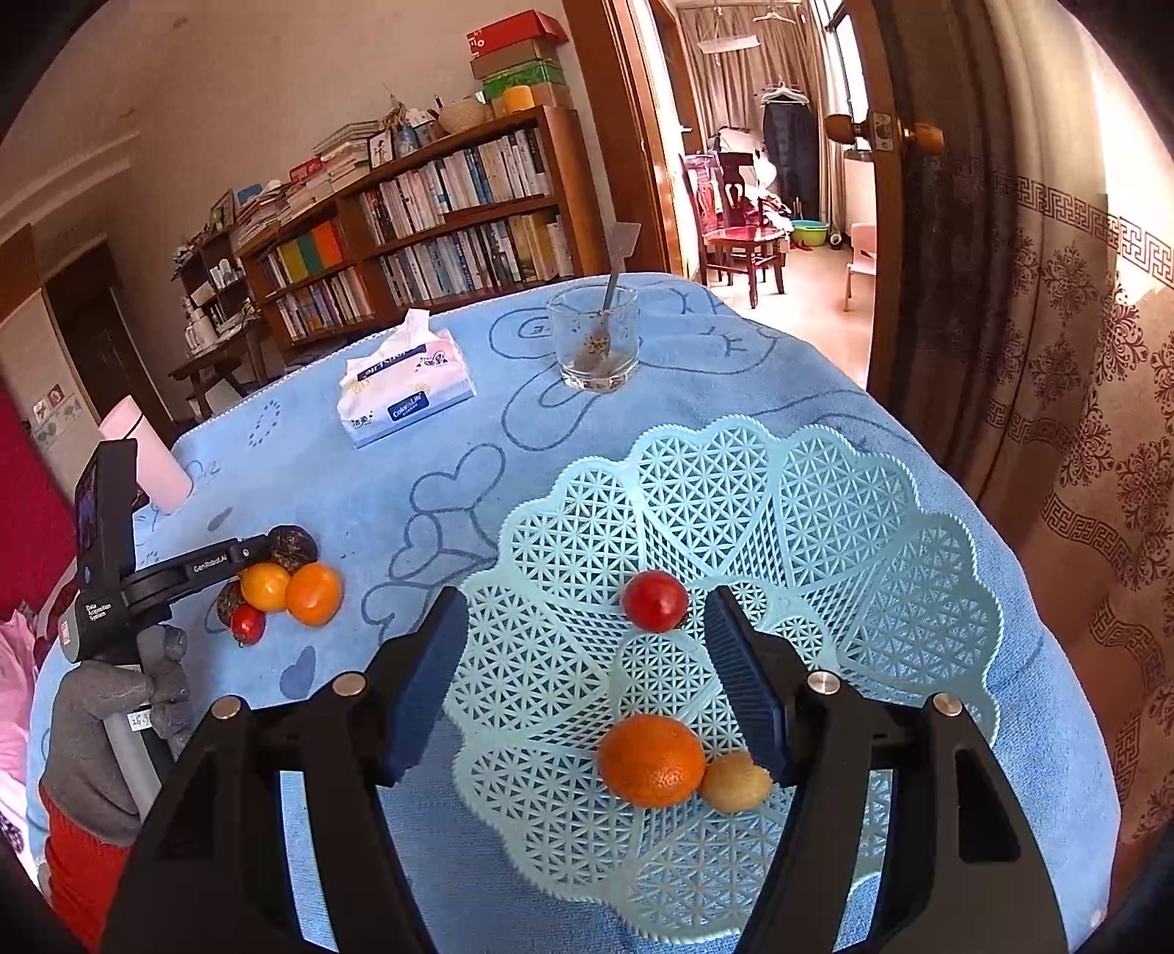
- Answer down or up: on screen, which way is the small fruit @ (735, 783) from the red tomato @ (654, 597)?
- down
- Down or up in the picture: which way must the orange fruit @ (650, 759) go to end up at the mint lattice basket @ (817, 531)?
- up
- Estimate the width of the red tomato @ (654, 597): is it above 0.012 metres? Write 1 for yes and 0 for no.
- 1
